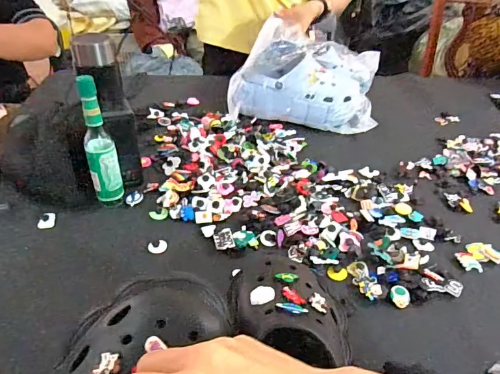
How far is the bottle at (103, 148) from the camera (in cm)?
55.8
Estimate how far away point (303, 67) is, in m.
0.807
